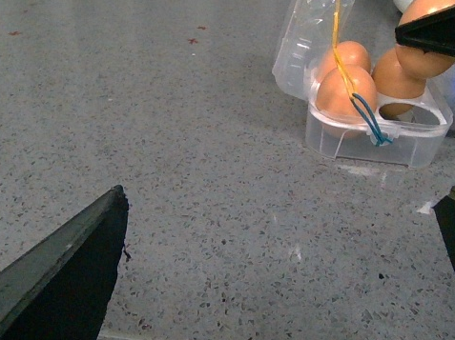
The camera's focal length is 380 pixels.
sideways move to the egg at pixel <394, 83>	right 0.103 m
the egg at pixel <394, 83> approach depth from the fingertips	0.187 m
